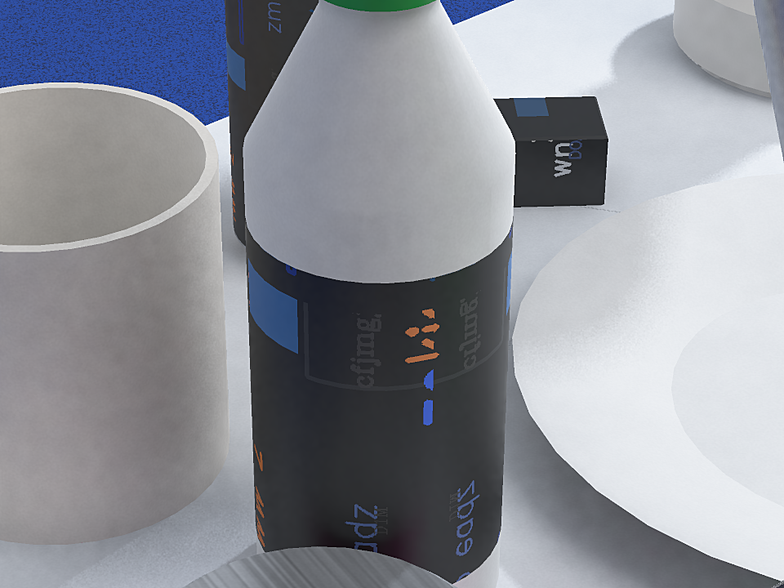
Between the spot at pixel (331, 358) and the spot at pixel (592, 243), the lens is nearest to the spot at pixel (331, 358).
Taking the spot at pixel (354, 572) as the reference, the spot at pixel (643, 315) is farther away by 5.4 inches.
The segment joining the spot at pixel (643, 315) and the spot at pixel (257, 103) has a length of 5.0 inches.
